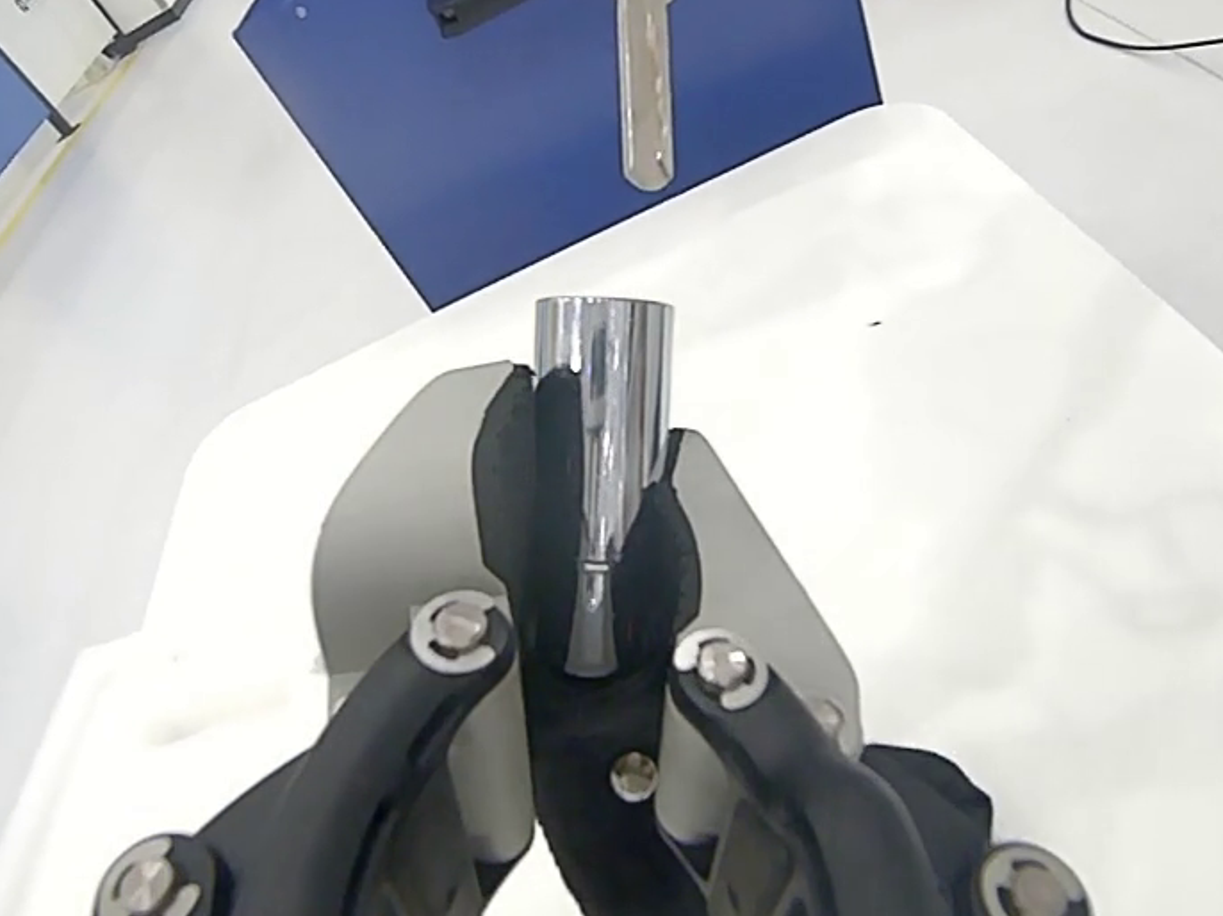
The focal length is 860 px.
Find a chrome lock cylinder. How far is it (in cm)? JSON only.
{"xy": [610, 403], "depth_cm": 11.0}
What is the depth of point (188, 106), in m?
4.045
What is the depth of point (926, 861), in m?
0.072
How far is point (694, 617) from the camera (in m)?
0.094
